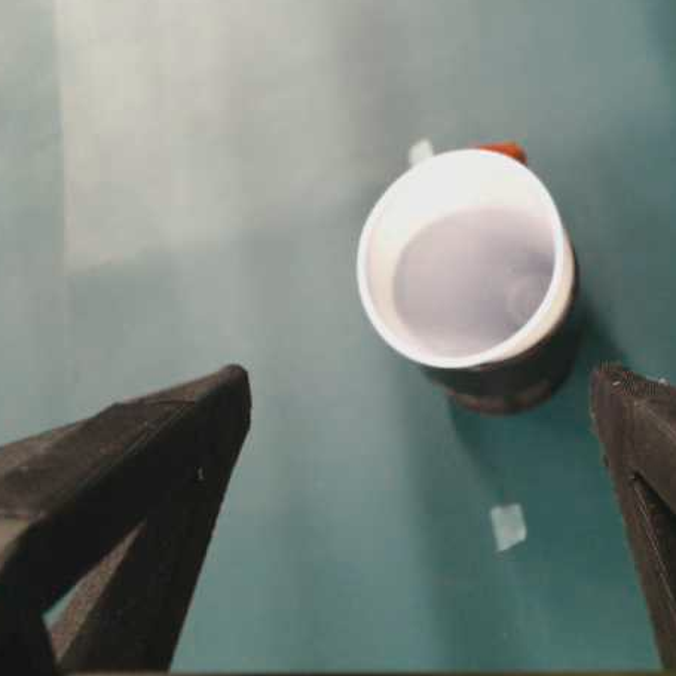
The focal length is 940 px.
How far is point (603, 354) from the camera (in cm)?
39.9
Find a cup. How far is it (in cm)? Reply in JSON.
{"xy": [467, 269], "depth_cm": 37.9}
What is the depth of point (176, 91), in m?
0.494
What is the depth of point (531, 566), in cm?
37.3
